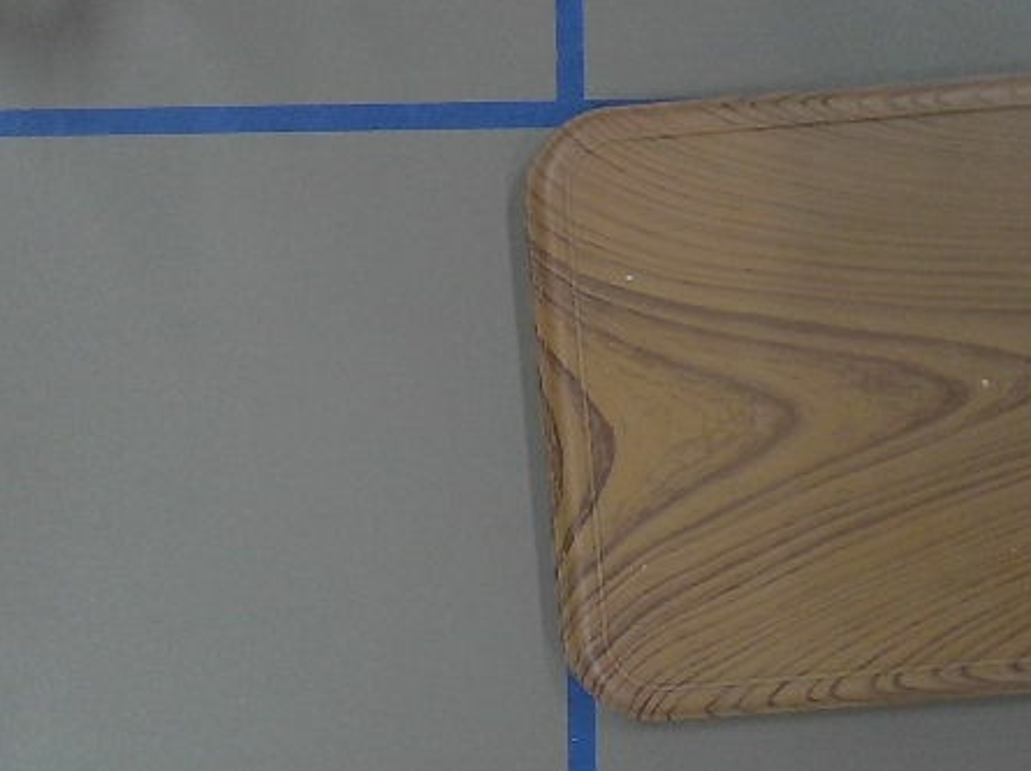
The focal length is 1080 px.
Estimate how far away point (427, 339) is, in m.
0.389
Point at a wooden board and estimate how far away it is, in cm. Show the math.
Location: (839, 322)
Edges: (832, 96), (883, 703)
Size in the image = sqrt((883 - 832)^2 + (703 - 96)^2) = 609 px
True size: about 21.1 cm
Depth = focal length * true size / size in the image = 1080 * 21.1 / 609 = 37.4 cm
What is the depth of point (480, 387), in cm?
38.8
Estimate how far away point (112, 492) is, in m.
0.388
